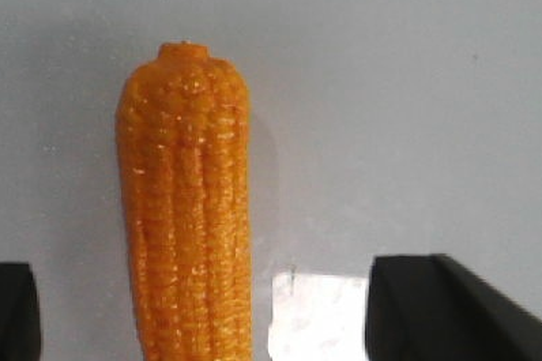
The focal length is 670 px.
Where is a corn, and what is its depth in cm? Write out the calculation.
Position in the image: (184, 104)
Edge pixels: (128, 244), (248, 242)
Size in pixels = sqrt((248 - 128)**2 + (244 - 242)**2) = 120 px
Physical size ~ 3.9 cm
Distance from the camera = focal length * physical size / size in pixels = 670 * 3.9 / 120 = 21.8 cm
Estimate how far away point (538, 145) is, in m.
0.252
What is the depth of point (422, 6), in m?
0.254
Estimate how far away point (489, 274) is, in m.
0.253
